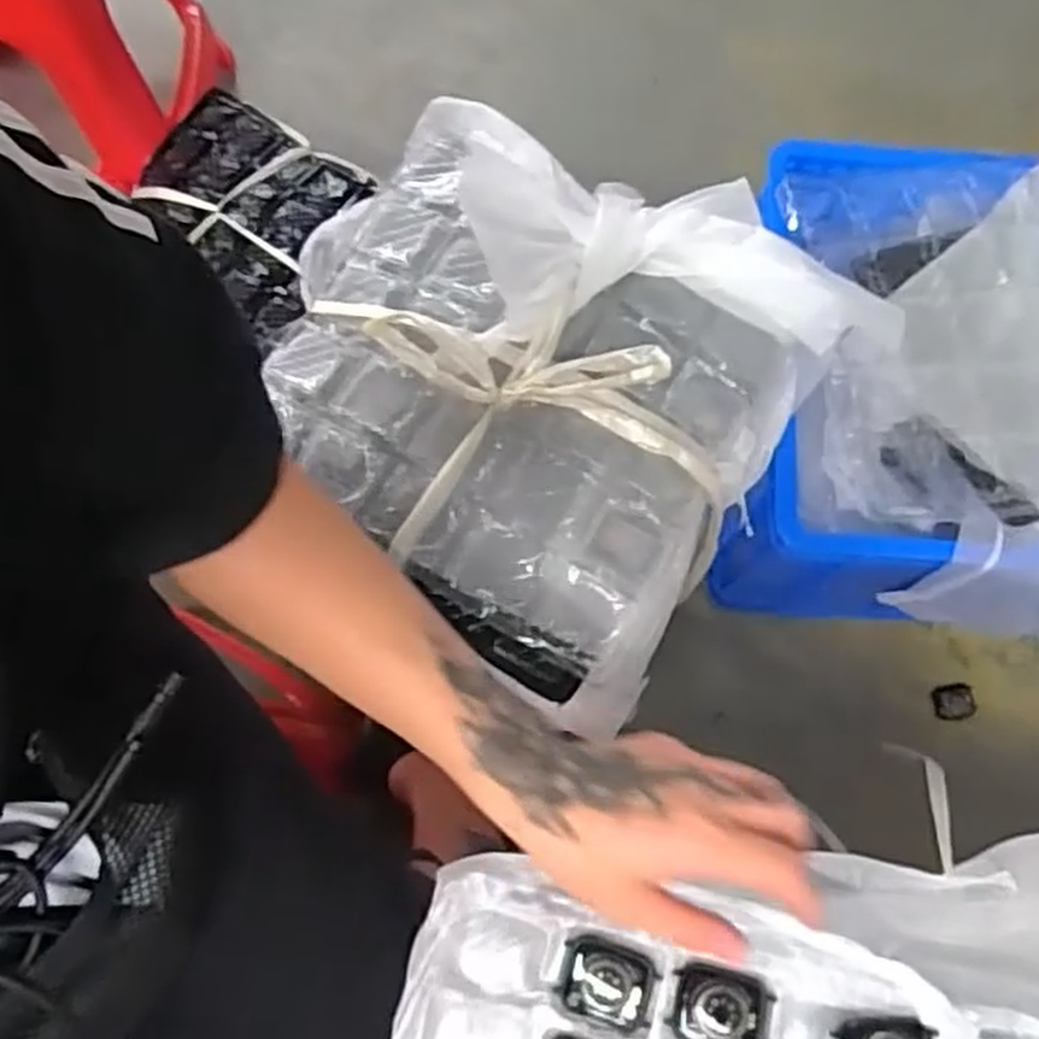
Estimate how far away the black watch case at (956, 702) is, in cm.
107.1
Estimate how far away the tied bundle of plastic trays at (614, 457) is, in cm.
67.2
